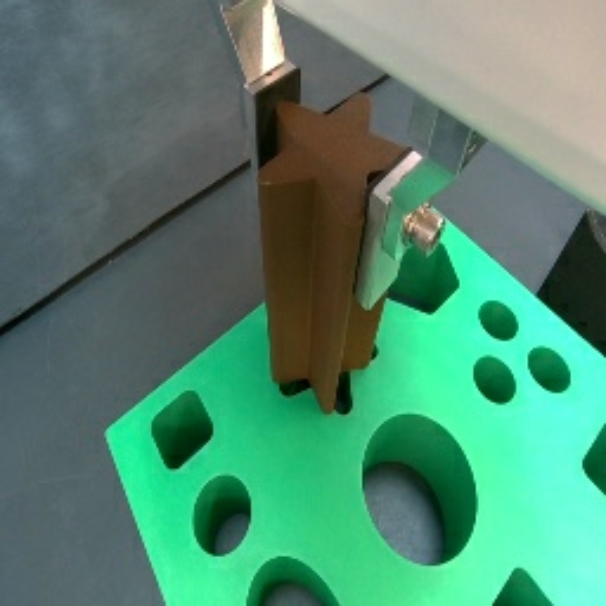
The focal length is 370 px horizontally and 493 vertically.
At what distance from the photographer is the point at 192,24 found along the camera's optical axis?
0.323 metres

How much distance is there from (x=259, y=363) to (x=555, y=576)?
0.490ft

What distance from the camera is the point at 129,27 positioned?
0.300 m

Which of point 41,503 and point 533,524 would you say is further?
point 41,503

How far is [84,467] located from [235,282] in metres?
0.139

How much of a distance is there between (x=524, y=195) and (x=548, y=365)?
17.8 centimetres

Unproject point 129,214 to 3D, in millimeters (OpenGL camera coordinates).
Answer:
(-140, 58, -310)

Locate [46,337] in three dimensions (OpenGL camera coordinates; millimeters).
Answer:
(-186, -18, -273)

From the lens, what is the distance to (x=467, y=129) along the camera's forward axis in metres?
0.089

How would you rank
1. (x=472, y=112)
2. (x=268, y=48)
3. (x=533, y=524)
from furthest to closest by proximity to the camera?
(x=533, y=524)
(x=268, y=48)
(x=472, y=112)

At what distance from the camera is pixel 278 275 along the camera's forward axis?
0.145 meters

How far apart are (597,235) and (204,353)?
237 mm

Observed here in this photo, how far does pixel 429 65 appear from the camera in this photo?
7.0cm

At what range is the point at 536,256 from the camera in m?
0.301

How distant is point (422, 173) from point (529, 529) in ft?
0.437

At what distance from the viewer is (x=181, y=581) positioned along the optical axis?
0.504ft

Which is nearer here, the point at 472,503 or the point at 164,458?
the point at 472,503

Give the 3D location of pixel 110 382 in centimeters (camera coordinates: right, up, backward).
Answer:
(-12.8, -4.0, -25.5)

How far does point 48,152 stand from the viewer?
0.916 ft

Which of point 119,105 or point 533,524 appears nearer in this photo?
point 533,524

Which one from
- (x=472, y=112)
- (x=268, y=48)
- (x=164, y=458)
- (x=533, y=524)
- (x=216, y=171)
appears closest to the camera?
(x=472, y=112)

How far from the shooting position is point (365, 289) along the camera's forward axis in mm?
133

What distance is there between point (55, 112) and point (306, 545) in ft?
0.960
